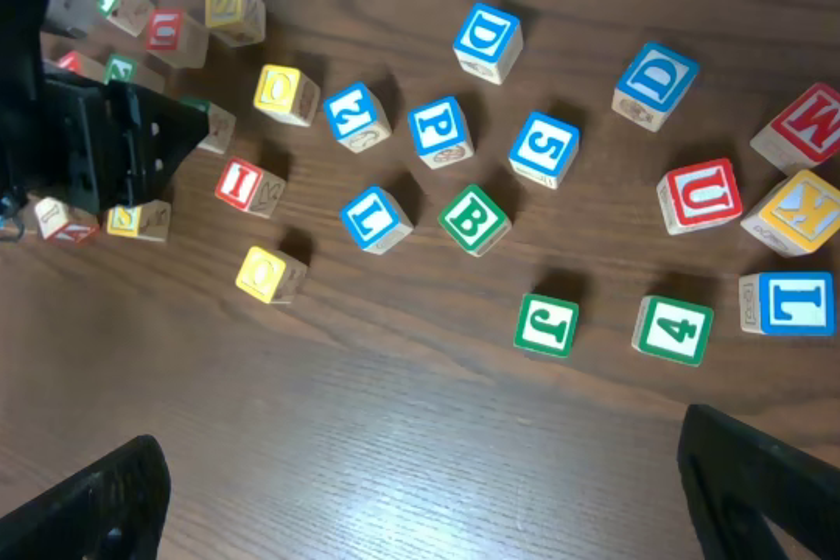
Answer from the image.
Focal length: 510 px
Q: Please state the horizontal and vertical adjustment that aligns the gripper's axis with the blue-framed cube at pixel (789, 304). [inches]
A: 7.3 right / 1.6 down
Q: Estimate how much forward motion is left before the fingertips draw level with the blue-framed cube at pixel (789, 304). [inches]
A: 5.7
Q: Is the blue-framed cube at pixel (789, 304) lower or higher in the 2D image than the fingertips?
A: higher
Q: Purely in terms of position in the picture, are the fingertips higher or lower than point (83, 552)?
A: higher
